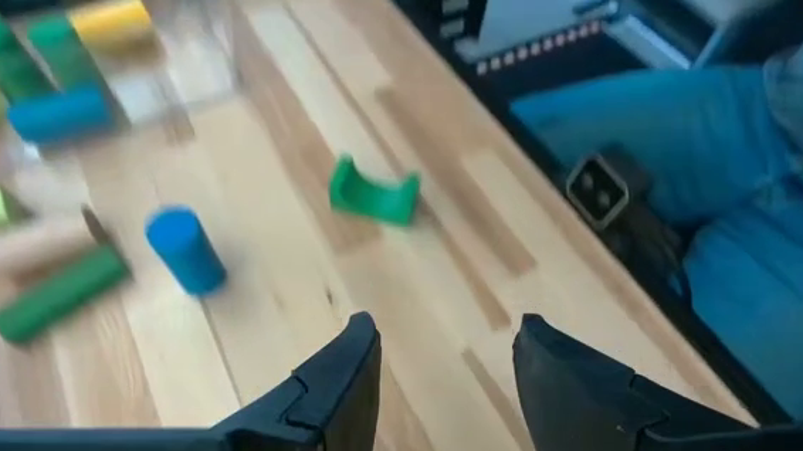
Prompt: Tell me if the blue cylinder near (179, 241) would slide into a 5 cm opening without touching the sides.
Response: yes

Prompt: How wide is the green bar near (60, 295), so I know how far to open the claw?
Response: 2.6 cm

Prompt: Please report the distance between the lens and the blue cylinder near (179, 241).
Response: 25.3 cm

